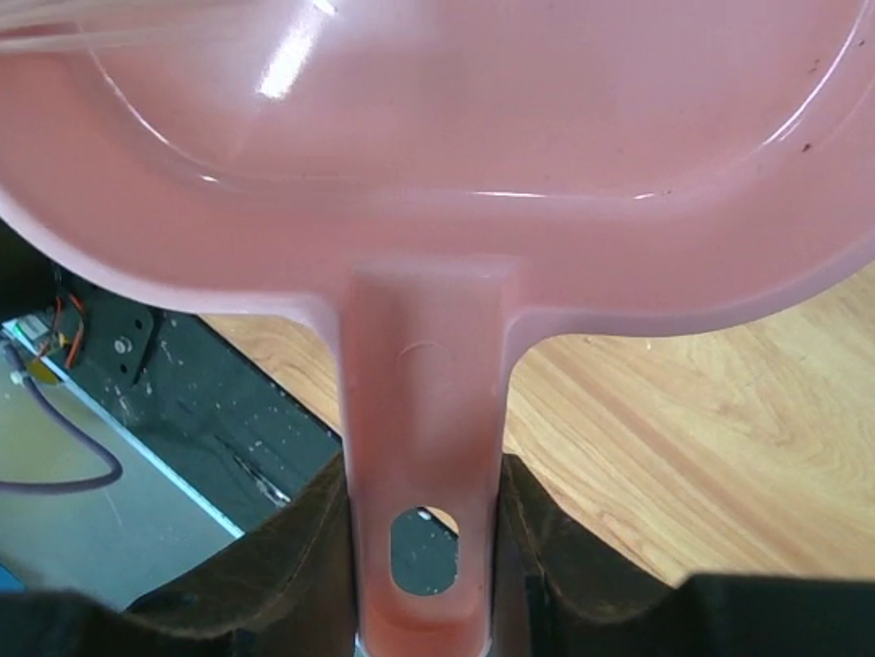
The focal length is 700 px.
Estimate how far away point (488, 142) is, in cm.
11.7
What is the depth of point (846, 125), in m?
0.10
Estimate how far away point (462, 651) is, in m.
0.13
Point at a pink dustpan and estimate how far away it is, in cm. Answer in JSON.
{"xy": [460, 178], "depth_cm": 12.1}
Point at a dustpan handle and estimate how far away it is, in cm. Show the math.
Location: (422, 315)
Edge pixels: (347, 470), (498, 473)
Span in pixels = √((498 - 347)² + (473 - 470)²) = 151 px
Real span ≈ 2.6 cm
Depth = focal length × real span / span in pixels = 700 × 2.6 / 151 = 12.1 cm
